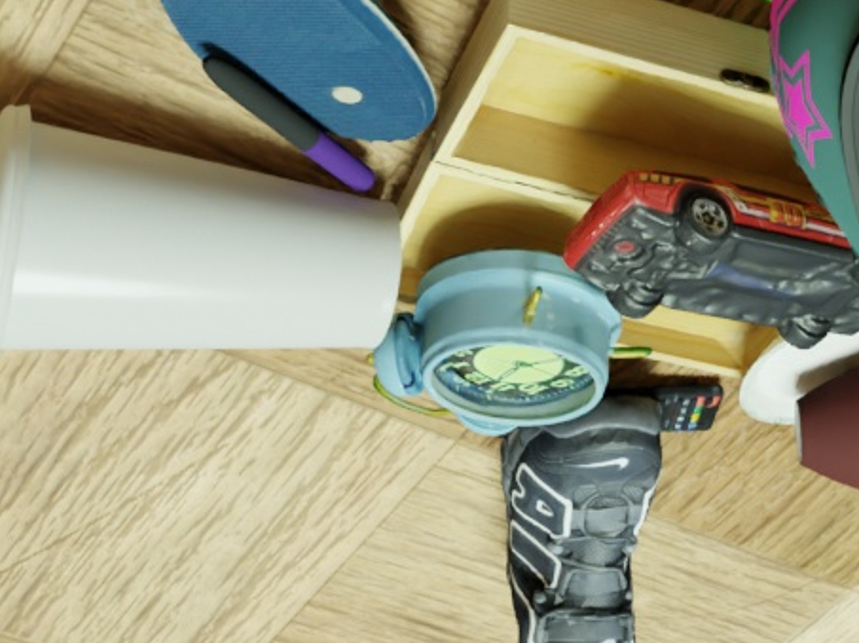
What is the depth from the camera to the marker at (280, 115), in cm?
89.2
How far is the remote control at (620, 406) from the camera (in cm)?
108.9
